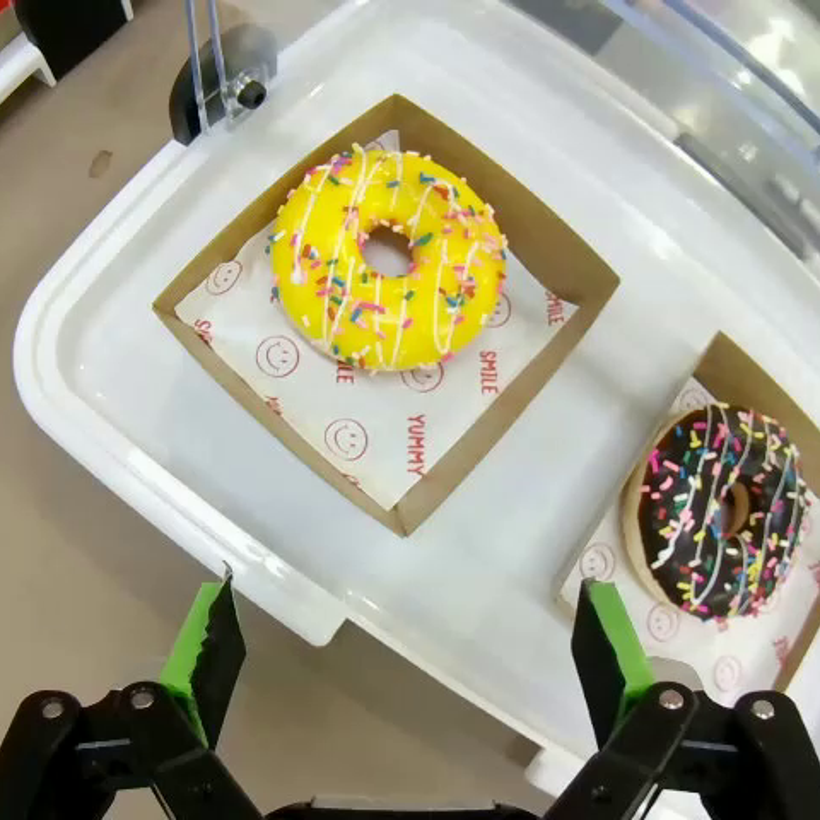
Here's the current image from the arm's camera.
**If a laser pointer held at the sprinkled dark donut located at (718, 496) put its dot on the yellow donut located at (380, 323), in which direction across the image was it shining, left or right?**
Left.

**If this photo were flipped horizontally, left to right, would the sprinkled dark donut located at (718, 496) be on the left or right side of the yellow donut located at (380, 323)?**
Left.

